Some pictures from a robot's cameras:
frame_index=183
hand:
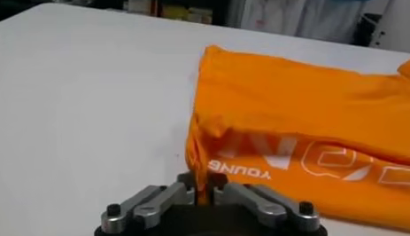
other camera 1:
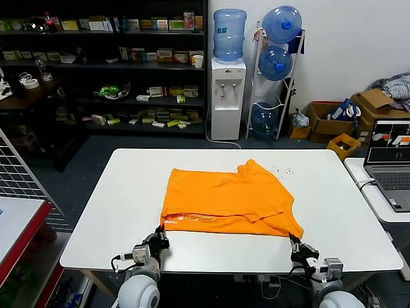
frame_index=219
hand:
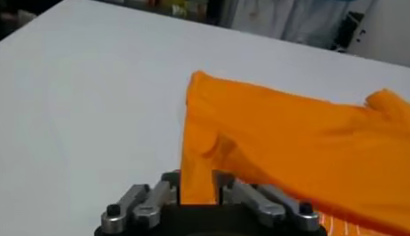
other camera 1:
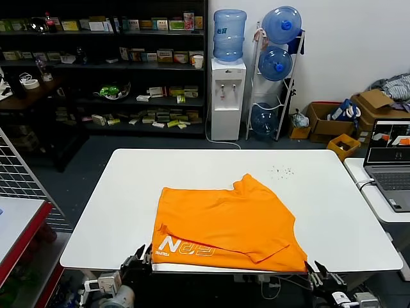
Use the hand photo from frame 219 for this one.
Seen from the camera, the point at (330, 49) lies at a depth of 200.6 centimeters.
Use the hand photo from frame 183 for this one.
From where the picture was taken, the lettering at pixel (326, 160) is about 27.1 centimeters away.
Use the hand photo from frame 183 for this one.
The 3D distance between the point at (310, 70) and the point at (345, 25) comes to 168.4 centimeters.
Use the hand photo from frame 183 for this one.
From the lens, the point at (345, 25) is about 187.4 centimeters away.
